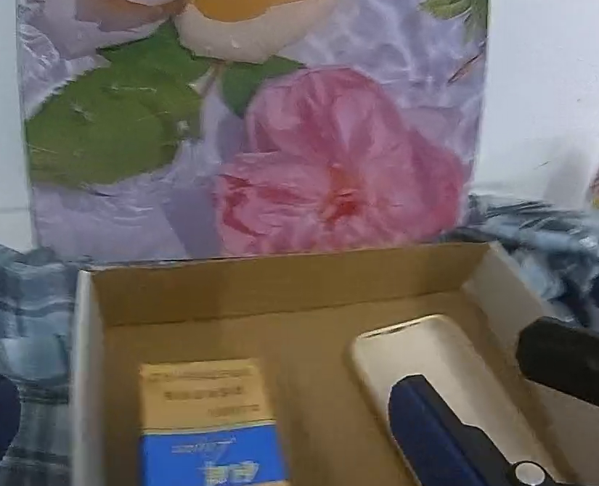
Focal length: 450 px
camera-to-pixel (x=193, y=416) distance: 16.5 centimeters.
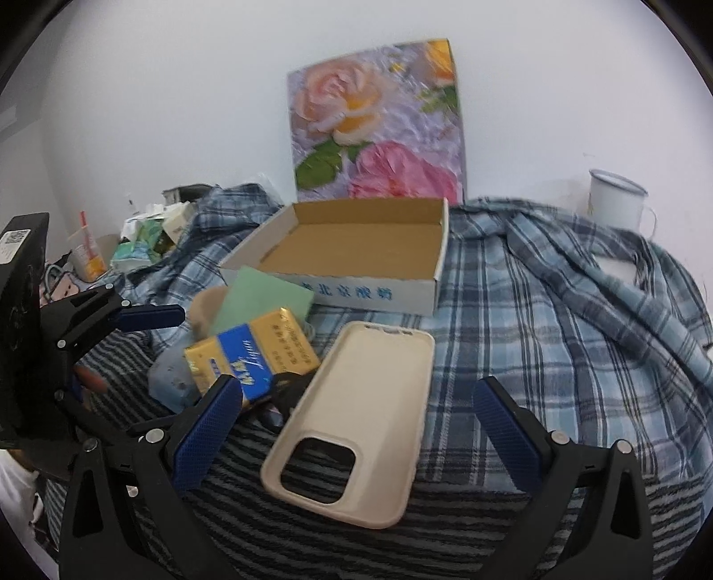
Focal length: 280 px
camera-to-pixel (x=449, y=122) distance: 32.2 centimeters.
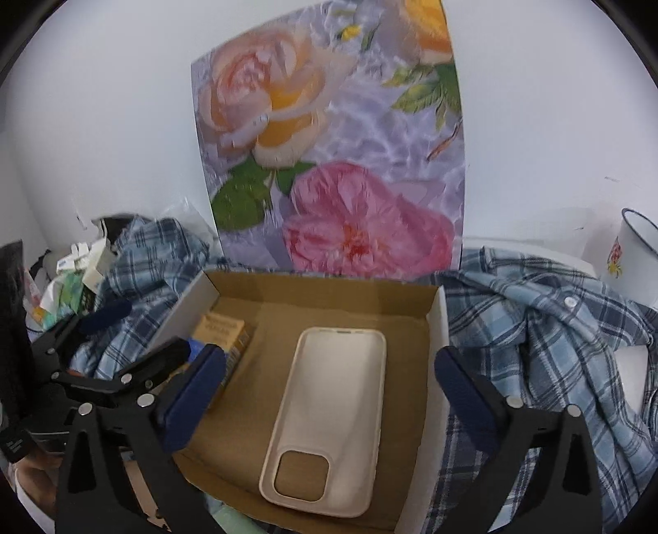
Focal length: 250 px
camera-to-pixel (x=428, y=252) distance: 22.4 centimeters.
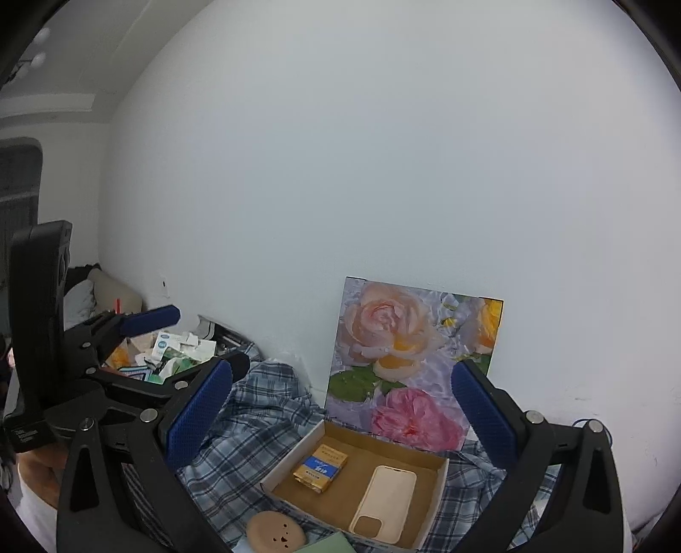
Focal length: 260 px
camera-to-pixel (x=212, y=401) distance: 8.7 centimeters.
